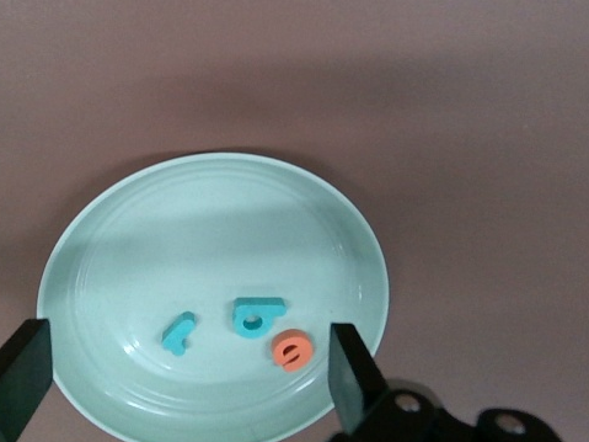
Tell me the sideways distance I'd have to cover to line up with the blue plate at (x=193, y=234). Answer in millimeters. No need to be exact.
left by 7 millimeters
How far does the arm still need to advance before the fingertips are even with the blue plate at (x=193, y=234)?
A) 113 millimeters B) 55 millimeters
A
